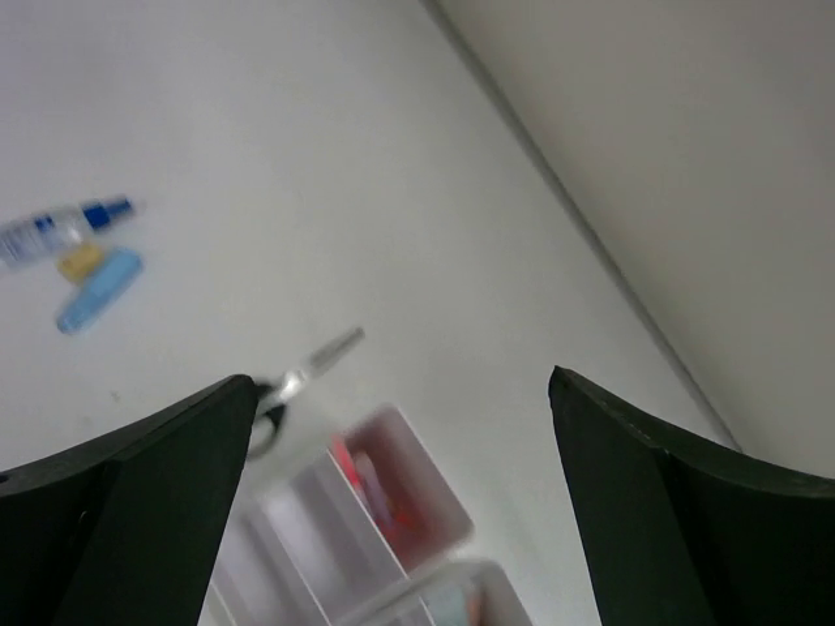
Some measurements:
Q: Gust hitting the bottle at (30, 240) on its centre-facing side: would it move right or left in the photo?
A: Left.
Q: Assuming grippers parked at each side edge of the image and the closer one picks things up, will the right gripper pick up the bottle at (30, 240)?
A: No.
